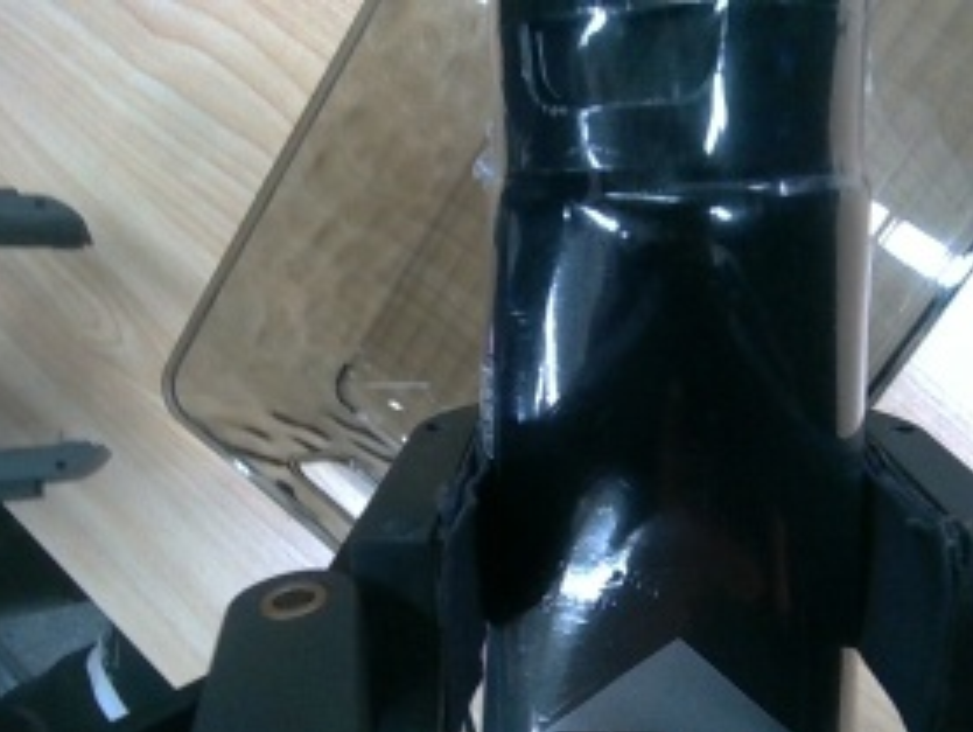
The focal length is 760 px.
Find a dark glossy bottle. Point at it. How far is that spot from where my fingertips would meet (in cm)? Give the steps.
Where the fingertips would meet: pixel (657, 464), depth: about 11.2 cm
Dark glossy bottle: pixel (673, 418), depth: about 7.5 cm
Forward = object depth - fingertip depth = 7.5 - 11.2 = -3.7 cm
Right of the fingertips: about -0.1 cm
Down from the fingertips: about -0.7 cm
Total distance = sqrt(forward^2 + right^2 + down^2) = sqrt((-3.7)^2 + (-0.1)^2 + (-0.7)^2) = 3.8 cm
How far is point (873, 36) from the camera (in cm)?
22.3
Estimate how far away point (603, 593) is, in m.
0.08
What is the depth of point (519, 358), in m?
0.08
